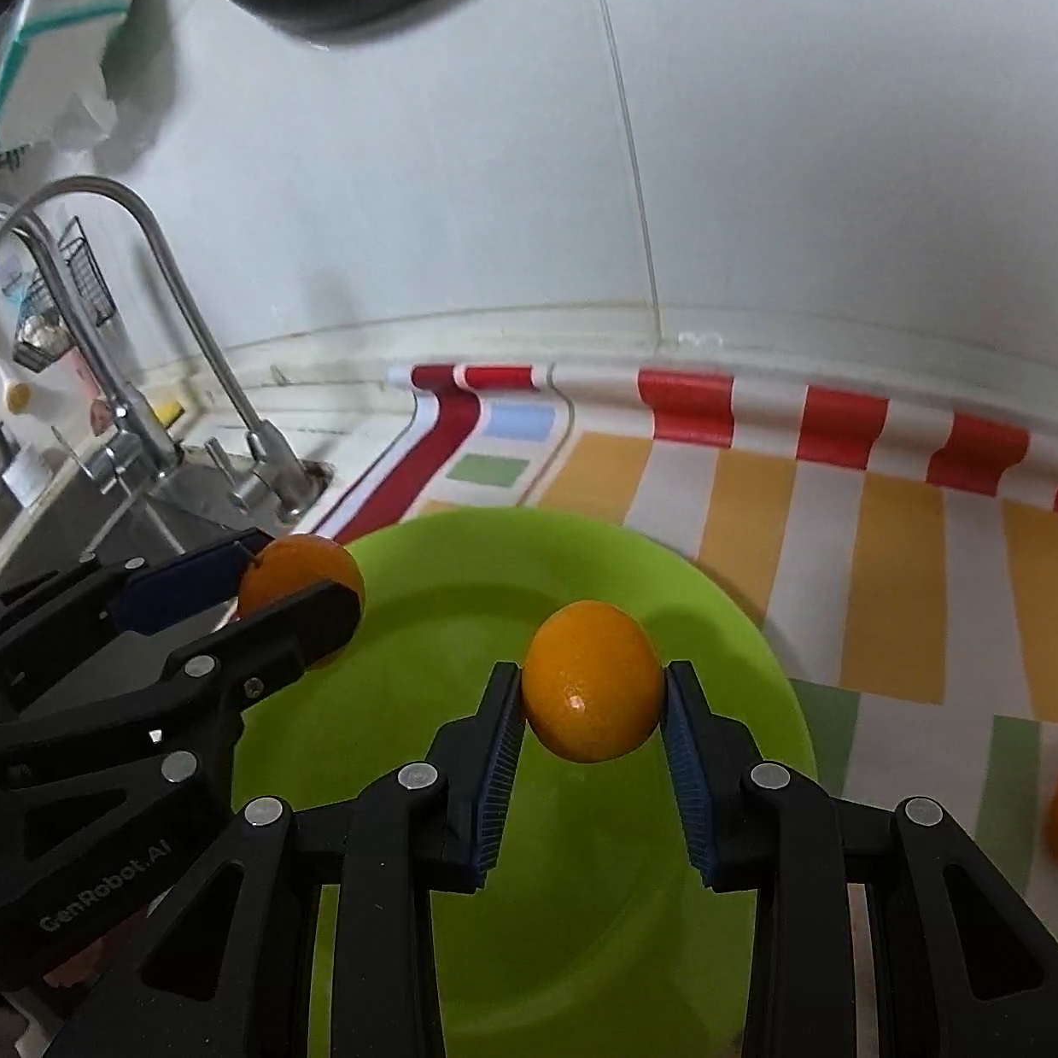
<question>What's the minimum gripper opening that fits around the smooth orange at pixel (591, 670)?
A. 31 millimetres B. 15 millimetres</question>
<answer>A</answer>
